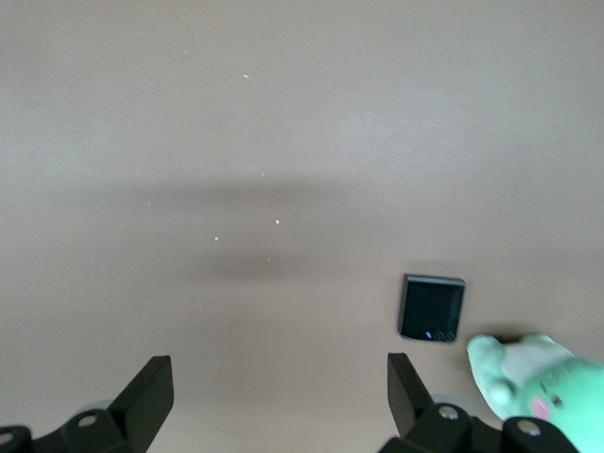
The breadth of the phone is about 74 millimetres.
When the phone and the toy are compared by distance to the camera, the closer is the toy.
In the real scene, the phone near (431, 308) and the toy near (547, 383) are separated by 146 millimetres, point to point.
